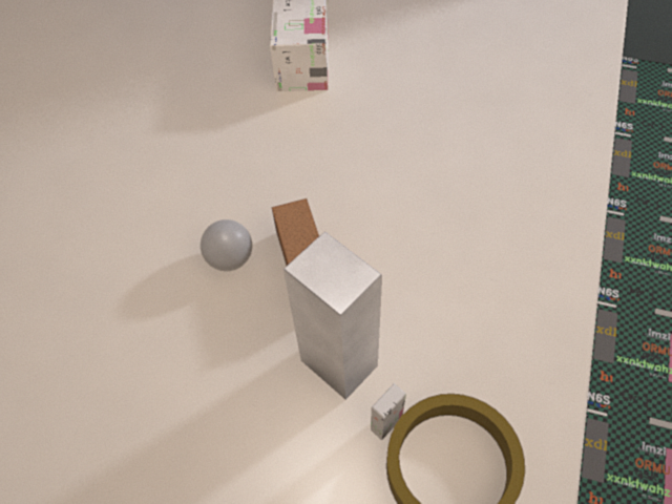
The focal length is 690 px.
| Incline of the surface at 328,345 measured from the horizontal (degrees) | 90 |
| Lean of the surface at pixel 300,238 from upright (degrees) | 90 |
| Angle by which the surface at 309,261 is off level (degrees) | 0 |
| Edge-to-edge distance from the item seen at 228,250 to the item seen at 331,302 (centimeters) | 9 |
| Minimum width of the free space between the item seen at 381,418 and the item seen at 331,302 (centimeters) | 3 |
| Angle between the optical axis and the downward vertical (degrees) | 32 |
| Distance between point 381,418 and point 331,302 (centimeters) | 11 |
